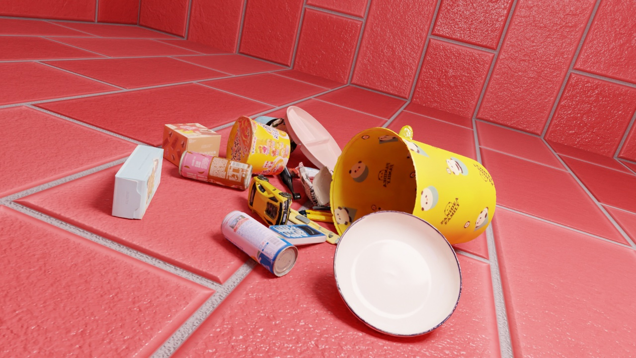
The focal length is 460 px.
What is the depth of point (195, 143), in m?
1.014
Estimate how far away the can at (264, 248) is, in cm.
73.5
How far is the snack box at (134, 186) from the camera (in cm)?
82.6
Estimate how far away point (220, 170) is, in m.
0.945
